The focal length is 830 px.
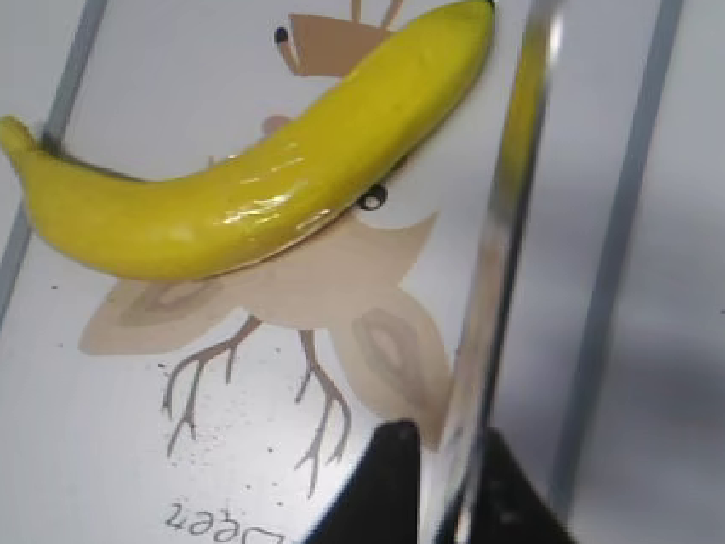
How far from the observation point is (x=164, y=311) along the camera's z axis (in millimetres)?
307

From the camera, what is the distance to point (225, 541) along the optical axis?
0.967 ft

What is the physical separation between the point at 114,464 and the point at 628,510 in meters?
0.180

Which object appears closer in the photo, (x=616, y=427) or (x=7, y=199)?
(x=616, y=427)

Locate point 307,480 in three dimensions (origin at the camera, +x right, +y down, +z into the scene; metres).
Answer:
(-0.019, 0.073, 0.294)

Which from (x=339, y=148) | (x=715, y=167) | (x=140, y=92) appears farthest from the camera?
(x=140, y=92)

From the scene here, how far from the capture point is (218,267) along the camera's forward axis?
0.937 ft

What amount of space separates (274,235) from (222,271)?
26 millimetres

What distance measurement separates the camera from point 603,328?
28.9 cm

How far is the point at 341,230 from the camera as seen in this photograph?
11.90 inches

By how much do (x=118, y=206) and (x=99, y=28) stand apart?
0.083 metres

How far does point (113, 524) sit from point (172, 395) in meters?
0.048

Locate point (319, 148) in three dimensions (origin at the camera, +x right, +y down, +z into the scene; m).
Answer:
(-0.014, -0.040, 0.272)

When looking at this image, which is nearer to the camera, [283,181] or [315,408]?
[283,181]

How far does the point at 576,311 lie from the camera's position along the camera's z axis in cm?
29.0

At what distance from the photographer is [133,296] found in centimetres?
30.9

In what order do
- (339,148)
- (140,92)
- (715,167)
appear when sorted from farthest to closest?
(140,92) → (715,167) → (339,148)

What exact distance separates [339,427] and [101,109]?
148 millimetres

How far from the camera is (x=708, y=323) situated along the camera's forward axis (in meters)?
0.288

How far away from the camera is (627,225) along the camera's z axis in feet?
0.963

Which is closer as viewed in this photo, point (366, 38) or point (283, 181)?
point (283, 181)

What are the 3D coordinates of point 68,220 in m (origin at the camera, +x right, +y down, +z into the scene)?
(-0.097, -0.017, 0.285)

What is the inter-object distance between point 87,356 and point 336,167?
4.56 inches
